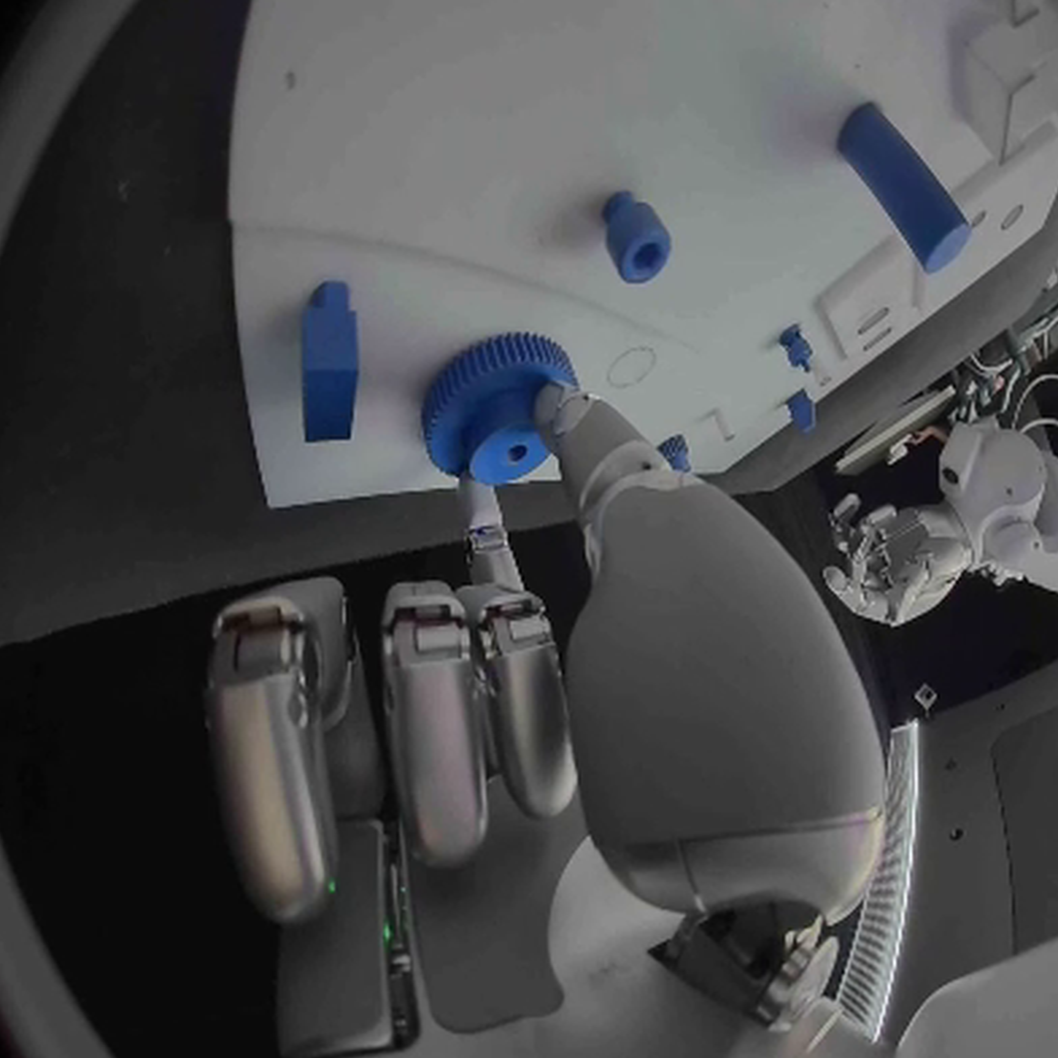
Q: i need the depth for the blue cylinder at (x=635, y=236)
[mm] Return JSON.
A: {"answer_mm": 64}
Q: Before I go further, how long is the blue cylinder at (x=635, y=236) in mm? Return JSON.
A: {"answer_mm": 18}
